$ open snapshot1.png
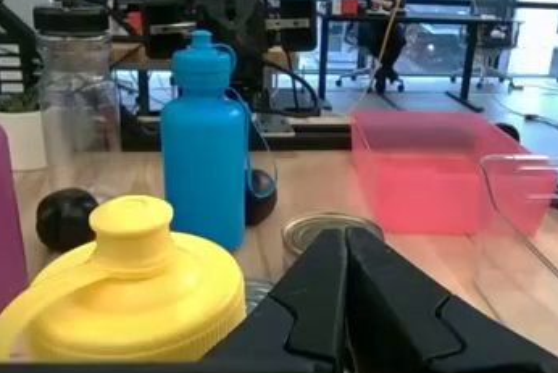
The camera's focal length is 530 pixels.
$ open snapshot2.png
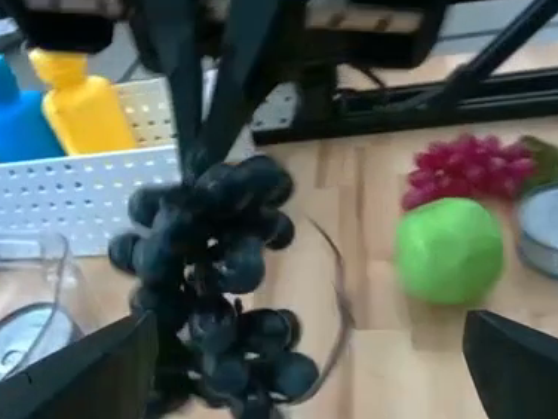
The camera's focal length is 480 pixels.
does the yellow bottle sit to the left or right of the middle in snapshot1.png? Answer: left
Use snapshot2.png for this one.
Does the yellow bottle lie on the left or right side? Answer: left
